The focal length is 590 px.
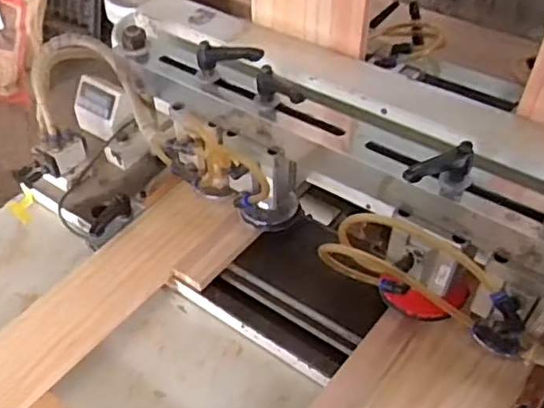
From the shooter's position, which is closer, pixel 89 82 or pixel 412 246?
pixel 412 246

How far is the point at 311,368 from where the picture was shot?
67.0 centimetres

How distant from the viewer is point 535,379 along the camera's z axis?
24.35 inches

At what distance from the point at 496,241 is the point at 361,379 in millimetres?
197

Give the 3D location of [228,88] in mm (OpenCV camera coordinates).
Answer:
(-53, -132, 728)

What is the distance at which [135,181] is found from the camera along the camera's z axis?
0.850m

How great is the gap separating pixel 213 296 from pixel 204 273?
0.032 meters

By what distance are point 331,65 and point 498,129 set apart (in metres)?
0.215

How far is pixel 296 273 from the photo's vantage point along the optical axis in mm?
793

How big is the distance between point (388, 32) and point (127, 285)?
498 mm

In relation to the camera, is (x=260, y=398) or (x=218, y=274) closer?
(x=260, y=398)

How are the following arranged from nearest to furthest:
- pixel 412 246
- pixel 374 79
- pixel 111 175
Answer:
pixel 412 246 → pixel 374 79 → pixel 111 175

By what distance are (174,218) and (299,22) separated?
290 mm

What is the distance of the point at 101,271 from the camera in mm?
743

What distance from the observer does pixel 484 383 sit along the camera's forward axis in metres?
0.632

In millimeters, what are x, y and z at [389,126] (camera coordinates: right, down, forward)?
(125, -79, 675)

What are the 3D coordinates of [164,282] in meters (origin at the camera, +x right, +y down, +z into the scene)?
(-0.138, 0.102, 0.743)

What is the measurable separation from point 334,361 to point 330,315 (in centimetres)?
9.0

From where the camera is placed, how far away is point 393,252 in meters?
0.653

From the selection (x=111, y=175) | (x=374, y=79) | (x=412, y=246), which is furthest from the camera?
(x=111, y=175)

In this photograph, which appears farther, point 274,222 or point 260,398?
point 274,222

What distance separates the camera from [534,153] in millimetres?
628

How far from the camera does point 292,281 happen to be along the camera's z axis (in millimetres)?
786
